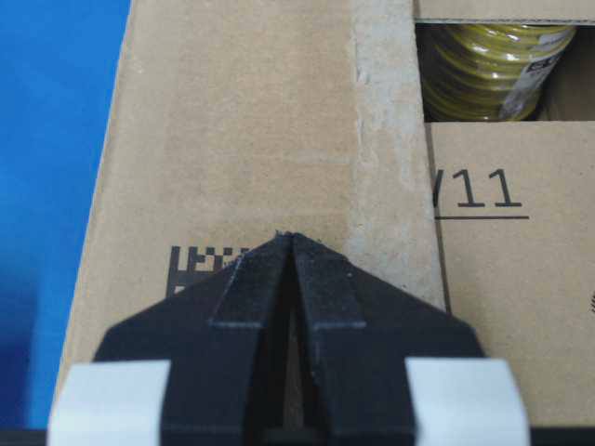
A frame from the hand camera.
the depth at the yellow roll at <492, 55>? 27.1 centimetres.
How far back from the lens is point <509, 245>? 18.1 centimetres.
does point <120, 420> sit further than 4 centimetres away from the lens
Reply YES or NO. YES.
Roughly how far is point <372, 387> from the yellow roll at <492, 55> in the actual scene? 23.0 centimetres.
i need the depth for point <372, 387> 8.0 centimetres.
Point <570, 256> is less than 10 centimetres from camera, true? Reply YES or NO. NO.
